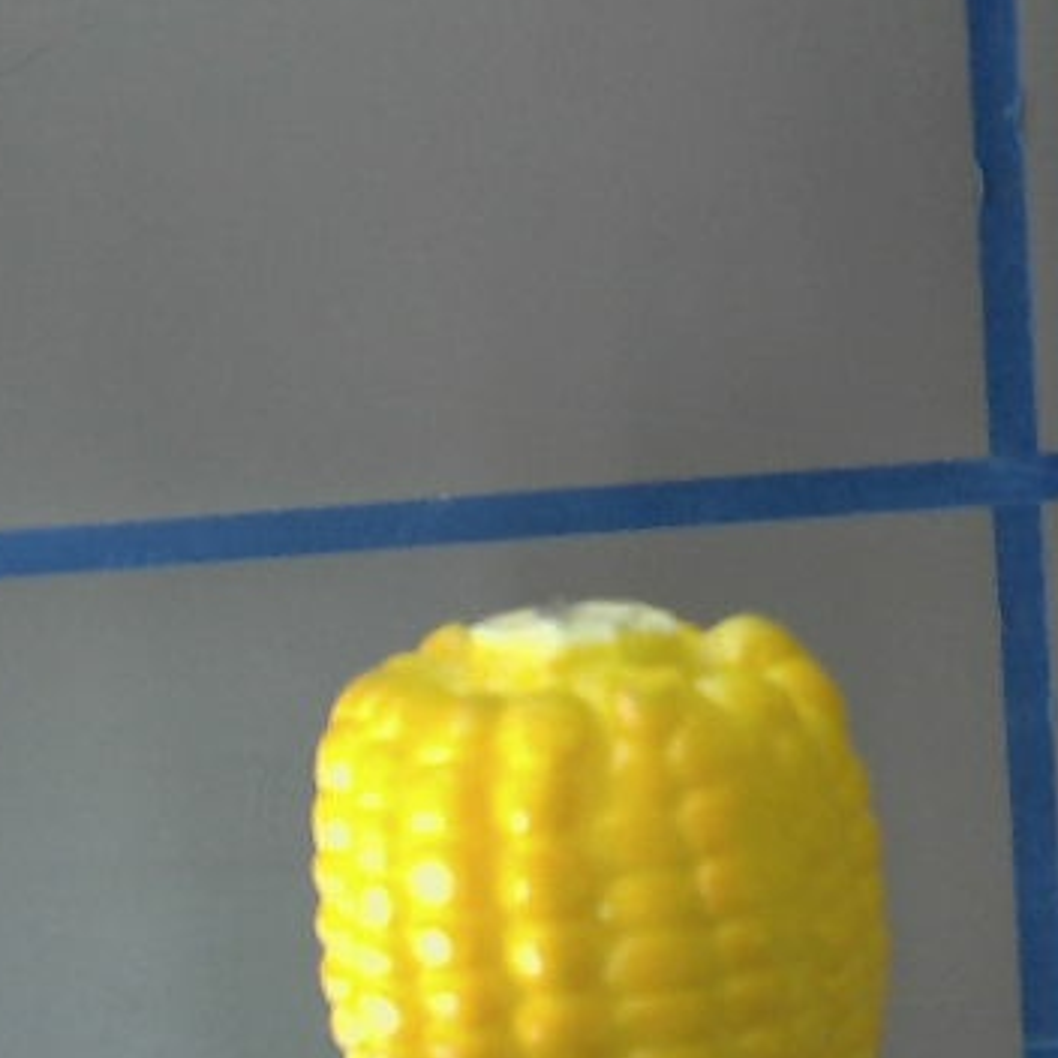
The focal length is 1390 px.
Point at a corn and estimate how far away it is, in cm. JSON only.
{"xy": [599, 903], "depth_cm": 10.3}
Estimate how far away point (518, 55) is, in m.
0.277
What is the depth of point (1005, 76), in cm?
27.4
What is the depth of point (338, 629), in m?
0.286
